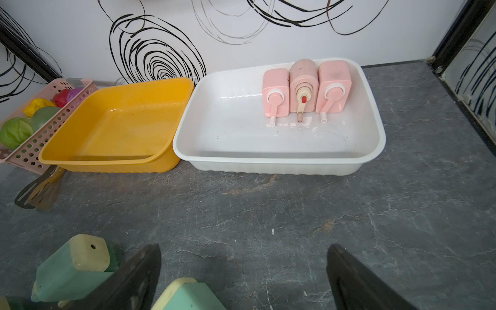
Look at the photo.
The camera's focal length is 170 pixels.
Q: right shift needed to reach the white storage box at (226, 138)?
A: no
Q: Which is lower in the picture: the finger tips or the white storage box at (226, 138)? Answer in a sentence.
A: In the picture, the finger tips appear lower than the white storage box at (226, 138).
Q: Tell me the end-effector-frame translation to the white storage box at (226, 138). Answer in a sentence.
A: In the gripper frame, the offset from the fingertips to the white storage box at (226, 138) is 4.1 centimeters left, 6.0 centimeters down and 31.2 centimeters forward.
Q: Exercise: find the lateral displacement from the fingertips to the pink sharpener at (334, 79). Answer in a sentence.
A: Centering the tool tip on the pink sharpener at (334, 79) calls for a sideways translation of 16.6 centimeters right.
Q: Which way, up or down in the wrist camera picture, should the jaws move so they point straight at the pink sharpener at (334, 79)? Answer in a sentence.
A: To be aimed dead at the pink sharpener at (334, 79), I should move in my camera view up.
